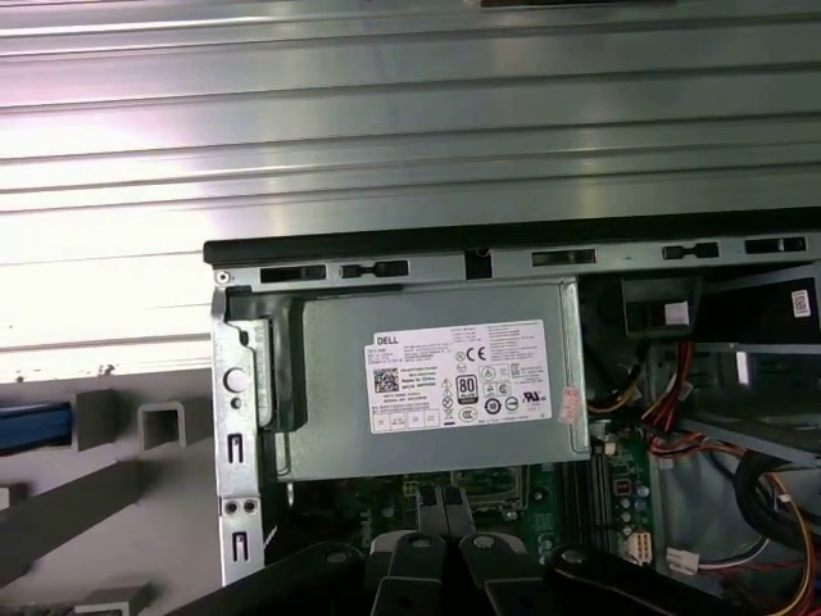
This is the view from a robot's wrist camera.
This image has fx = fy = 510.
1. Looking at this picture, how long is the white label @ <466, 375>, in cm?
~8 cm
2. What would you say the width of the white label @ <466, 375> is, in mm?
~42 mm
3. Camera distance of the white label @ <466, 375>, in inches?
~9 in
